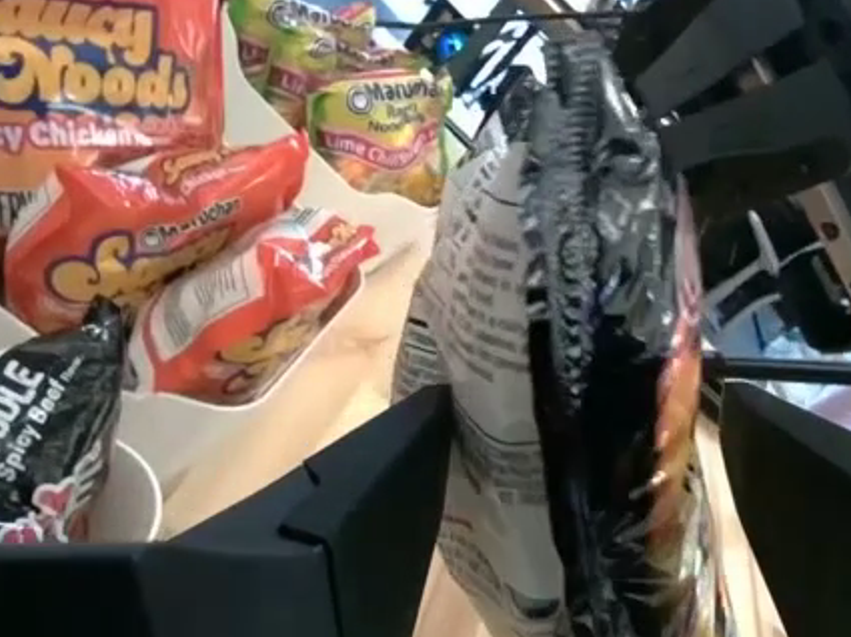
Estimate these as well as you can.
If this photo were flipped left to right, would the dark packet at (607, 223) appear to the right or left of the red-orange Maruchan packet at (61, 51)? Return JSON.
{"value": "left"}

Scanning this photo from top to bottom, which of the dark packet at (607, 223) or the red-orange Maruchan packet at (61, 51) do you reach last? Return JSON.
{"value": "the dark packet"}

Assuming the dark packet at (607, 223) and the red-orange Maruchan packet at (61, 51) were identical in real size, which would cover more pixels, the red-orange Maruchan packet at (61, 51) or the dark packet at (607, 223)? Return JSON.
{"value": "the dark packet"}

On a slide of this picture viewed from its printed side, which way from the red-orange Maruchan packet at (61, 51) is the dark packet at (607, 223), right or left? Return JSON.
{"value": "right"}

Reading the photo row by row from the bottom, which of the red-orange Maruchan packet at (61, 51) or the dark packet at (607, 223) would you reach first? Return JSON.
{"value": "the dark packet"}

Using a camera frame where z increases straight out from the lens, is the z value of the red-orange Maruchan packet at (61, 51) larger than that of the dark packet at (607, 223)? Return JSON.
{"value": "yes"}

